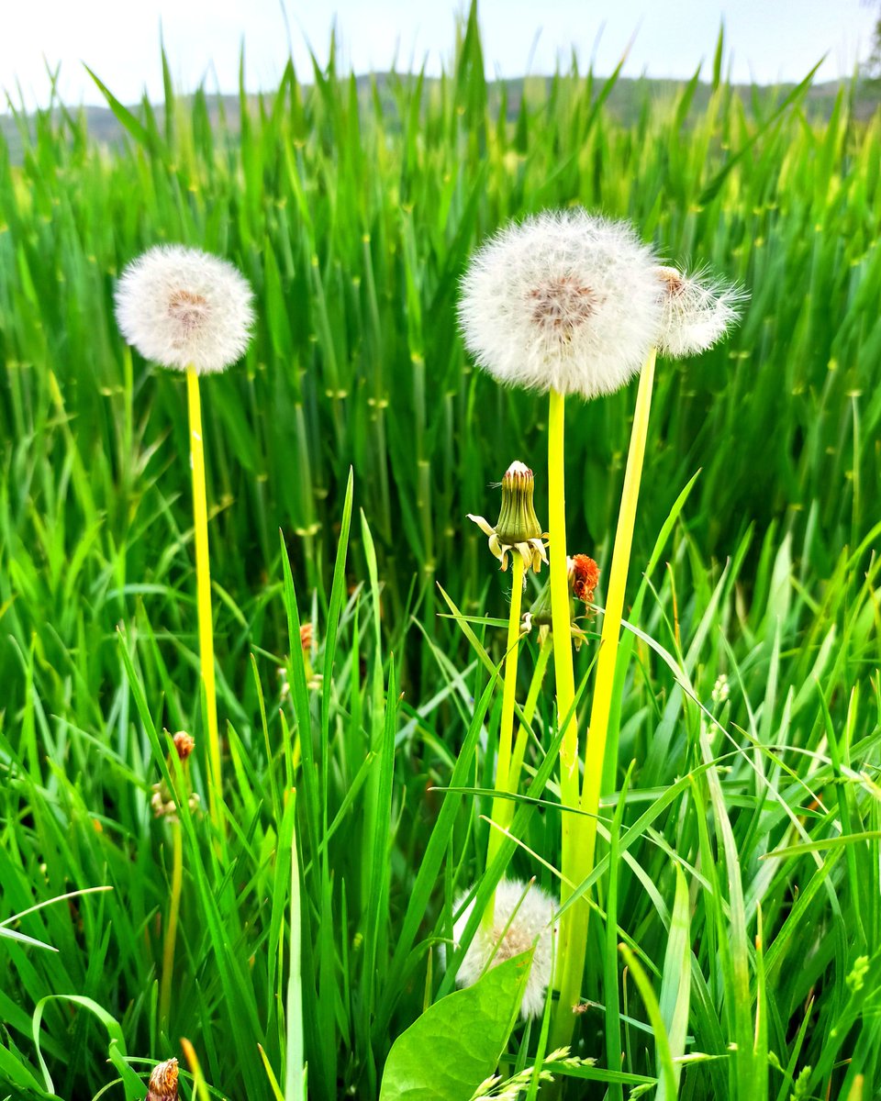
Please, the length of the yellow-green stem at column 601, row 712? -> 17.9 centimetres
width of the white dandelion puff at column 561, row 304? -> 4.9 centimetres
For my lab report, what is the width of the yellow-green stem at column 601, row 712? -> 0.4 centimetres
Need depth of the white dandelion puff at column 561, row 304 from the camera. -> 29.4 centimetres
